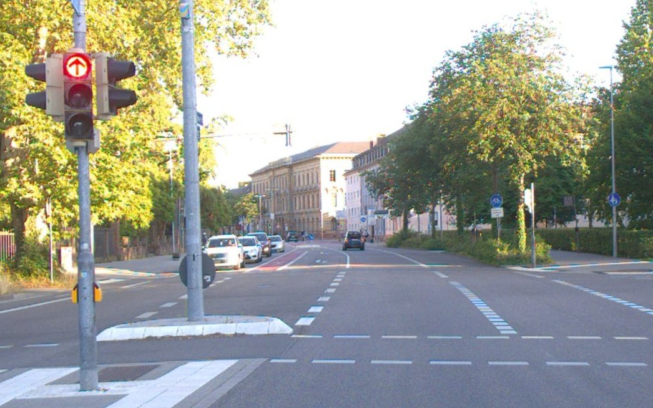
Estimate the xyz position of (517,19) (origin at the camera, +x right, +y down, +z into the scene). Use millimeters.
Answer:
(8179, -7569, 42810)

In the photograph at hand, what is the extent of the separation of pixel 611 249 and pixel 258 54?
64.6 feet

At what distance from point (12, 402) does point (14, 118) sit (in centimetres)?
2216

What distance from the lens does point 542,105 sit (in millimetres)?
42007

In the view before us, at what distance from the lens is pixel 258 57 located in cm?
4260

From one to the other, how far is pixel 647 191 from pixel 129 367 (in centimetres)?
3790

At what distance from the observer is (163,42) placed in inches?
1552

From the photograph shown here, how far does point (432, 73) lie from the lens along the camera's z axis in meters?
52.3

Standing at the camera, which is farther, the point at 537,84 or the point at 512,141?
the point at 512,141

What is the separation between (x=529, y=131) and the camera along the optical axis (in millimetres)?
43250

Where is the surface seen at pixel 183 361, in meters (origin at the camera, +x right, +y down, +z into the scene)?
(-1.70, 1.80, 12.23)

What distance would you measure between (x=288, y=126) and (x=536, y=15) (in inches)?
459

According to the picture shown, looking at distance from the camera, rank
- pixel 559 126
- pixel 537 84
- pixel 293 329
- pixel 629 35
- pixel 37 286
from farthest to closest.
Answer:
pixel 629 35, pixel 559 126, pixel 537 84, pixel 37 286, pixel 293 329

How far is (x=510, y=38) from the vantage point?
42648 mm

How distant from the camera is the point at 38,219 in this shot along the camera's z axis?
38165mm

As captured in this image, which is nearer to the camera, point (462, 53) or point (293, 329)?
point (293, 329)

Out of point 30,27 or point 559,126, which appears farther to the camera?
point 559,126

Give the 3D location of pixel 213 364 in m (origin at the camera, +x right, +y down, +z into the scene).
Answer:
(-1.31, 1.78, 11.85)

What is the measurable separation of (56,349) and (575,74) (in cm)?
3075

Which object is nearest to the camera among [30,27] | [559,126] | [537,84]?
[30,27]

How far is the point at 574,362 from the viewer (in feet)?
38.6

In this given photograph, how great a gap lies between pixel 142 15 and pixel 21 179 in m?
7.74

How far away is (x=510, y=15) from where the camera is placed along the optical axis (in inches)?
1709
